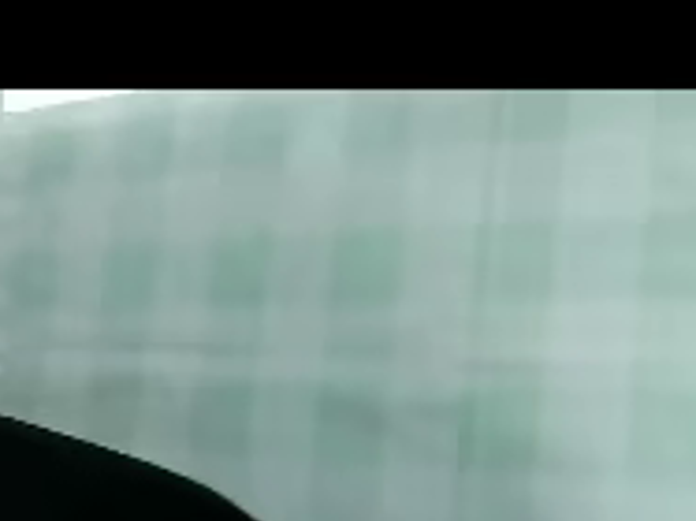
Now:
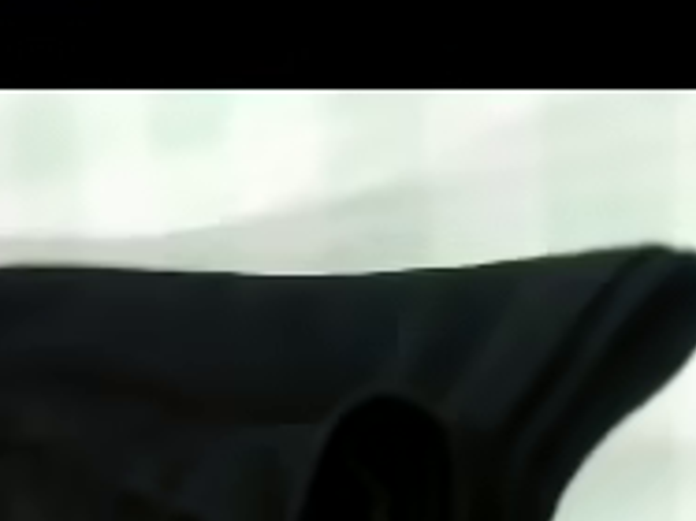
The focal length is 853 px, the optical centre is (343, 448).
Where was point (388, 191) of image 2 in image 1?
[509, 365]
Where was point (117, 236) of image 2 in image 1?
[277, 364]
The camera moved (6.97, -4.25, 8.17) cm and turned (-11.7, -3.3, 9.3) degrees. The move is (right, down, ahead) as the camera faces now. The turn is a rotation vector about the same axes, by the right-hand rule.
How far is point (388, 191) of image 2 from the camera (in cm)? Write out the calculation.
Match in image 1: (509, 365)
Lens distortion: small
With the camera's turn undone = (509, 365) rotated by (11.7, 3.3, -9.3) degrees = (538, 149)
Disparity in x = 538 - 388 = 150 px
Pixels from centre = 538 - 343 = 195 px
Depth = (focal length * move right - pixels from centre * move ahead) / disparity = (853 * 6.97 - 195 * 8.17) / 150 = (5945.41 - 1593.15) / 150 = 4352.26 / 150 = 29.0 cm
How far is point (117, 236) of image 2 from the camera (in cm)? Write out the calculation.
Match in image 1: (277, 364)
Lens distortion: small
With the camera's turn undone = (277, 364) rotated by (11.7, 3.3, -9.3) degrees = (297, 192)
Disparity in x = 297 - 117 = 180 px
Pixels from centre = 297 - 343 = -46 px
Depth = (focal length * move right - pixels from centre * move ahead) / disparity = (853 * 6.97 - (-46) * 8.17) / 180 = (5945.41 - (-375.82)) / 180 = 6321.23 / 180 = 35.1 cm
